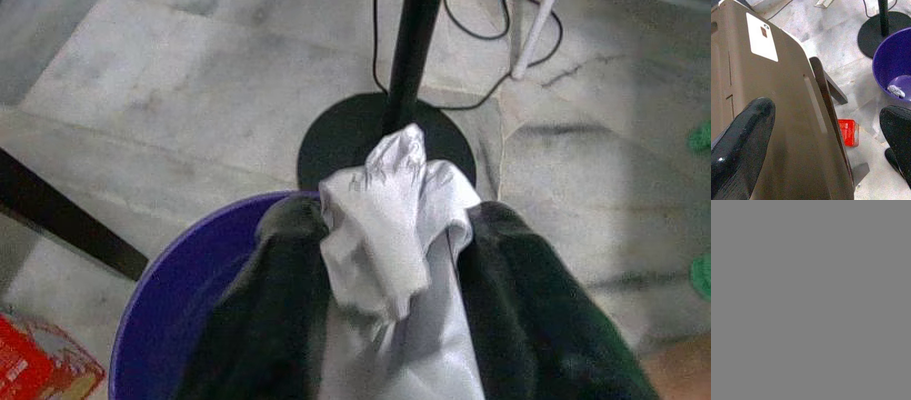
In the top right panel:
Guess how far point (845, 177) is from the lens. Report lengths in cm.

Approx. 29.1 cm

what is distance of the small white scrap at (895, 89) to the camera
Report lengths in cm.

Approx. 74.3 cm

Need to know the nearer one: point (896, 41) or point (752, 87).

Point (752, 87)

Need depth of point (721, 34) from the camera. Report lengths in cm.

Approx. 26.6 cm

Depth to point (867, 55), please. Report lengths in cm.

Approx. 88.8 cm

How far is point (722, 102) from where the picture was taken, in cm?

Approx. 22.8 cm

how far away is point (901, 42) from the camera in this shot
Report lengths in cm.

Approx. 61.0 cm

